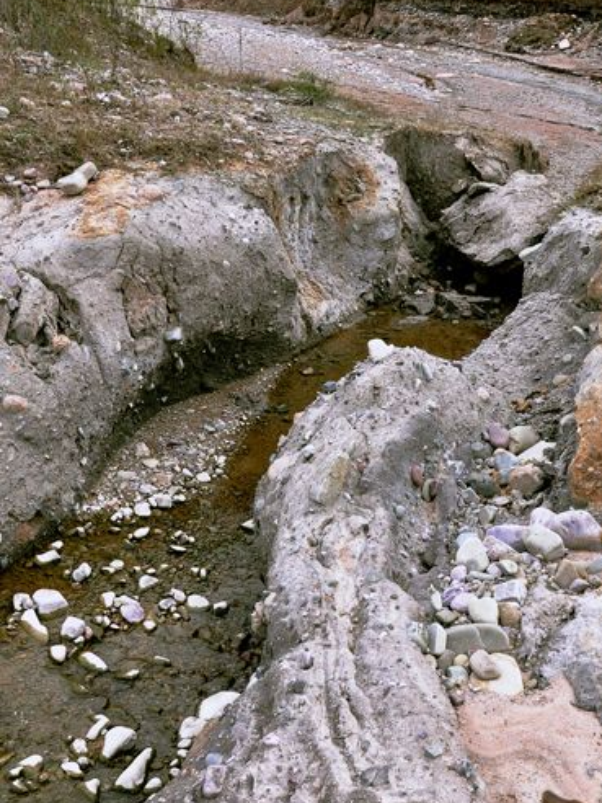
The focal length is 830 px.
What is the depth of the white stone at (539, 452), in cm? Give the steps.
Edges: (518, 460), (556, 447)
Actual size ~ 30.3 cm
Apparent size = sqrt((556 - 518)**2 + (460 - 447)**2) = 40 px
Distance = focal length * actual size / apparent size = 830 * 30.3 / 40 = 628.7 cm
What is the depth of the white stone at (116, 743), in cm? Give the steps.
Edges: (100, 755), (136, 734)
Actual size ~ 24.4 cm
Apparent size = sqrt((136 - 100)**2 + (755 - 734)**2) = 42 px
Distance = focal length * actual size / apparent size = 830 * 24.4 / 42 = 482.2 cm
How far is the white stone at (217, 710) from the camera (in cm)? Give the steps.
Edges: (235, 691), (202, 726)
Actual size ~ 29.5 cm
Apparent size = sqrt((235 - 202)**2 + (726 - 691)**2) = 48 px
Distance = focal length * actual size / apparent size = 830 * 29.5 / 48 = 510.1 cm
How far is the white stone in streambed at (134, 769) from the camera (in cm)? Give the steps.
Edges: (152, 748), (115, 788)
Actual size ~ 30.8 cm
Apparent size = sqrt((152 - 115)**2 + (788 - 748)**2) = 54 px
Distance = focal length * actual size / apparent size = 830 * 30.8 / 54 = 473.4 cm
